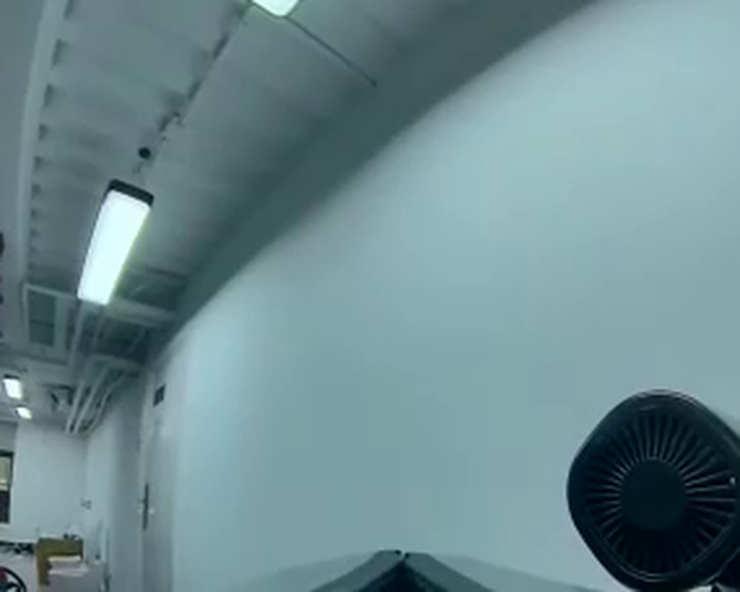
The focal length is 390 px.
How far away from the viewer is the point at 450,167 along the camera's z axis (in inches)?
41.70

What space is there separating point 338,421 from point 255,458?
53.2 cm

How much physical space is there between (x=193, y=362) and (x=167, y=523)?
3.369ft

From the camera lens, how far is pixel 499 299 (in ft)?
2.617

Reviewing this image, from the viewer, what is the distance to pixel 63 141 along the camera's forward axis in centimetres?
171.9

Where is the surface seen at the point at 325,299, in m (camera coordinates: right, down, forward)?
(-0.149, 0.011, 1.323)

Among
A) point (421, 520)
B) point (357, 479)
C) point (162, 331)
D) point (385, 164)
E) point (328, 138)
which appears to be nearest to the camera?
point (421, 520)

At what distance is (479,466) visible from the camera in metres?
0.698

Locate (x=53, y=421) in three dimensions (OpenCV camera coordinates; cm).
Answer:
(-498.8, 175.6, 505.9)

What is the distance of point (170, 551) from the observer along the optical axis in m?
1.928

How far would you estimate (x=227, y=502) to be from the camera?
1475mm

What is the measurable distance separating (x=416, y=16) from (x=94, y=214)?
212.1 cm

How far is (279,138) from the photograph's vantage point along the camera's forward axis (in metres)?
1.855

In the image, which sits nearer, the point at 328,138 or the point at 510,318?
the point at 510,318

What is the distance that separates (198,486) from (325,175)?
1.606 metres

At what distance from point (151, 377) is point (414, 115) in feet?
10.048

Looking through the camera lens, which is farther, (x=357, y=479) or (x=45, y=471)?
(x=45, y=471)

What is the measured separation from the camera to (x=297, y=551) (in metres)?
1.034

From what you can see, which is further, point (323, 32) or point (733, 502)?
point (323, 32)

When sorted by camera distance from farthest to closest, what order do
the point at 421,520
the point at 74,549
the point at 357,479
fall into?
1. the point at 74,549
2. the point at 357,479
3. the point at 421,520

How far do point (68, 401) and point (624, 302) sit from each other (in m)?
6.520

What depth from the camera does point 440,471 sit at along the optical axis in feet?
2.499

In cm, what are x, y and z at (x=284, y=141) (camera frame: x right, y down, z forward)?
(-41.4, -75.1, 187.5)
